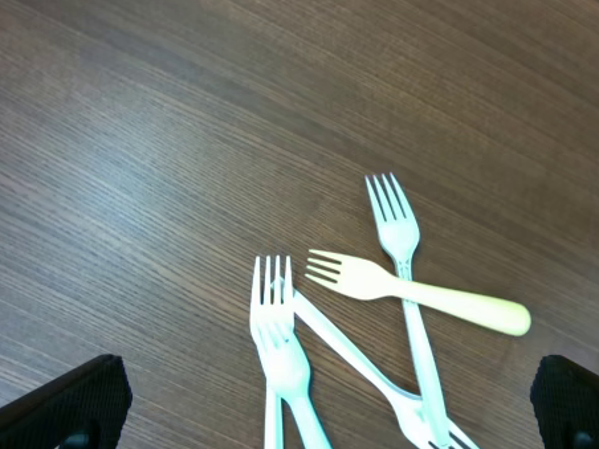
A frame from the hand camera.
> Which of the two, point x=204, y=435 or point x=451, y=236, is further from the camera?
Point x=451, y=236.
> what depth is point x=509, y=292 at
29.0 cm.
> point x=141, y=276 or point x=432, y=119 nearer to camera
Point x=141, y=276.
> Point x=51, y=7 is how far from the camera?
29.8 cm.
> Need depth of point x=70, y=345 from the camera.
25.7 cm.
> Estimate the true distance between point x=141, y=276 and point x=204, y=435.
10.1 cm.
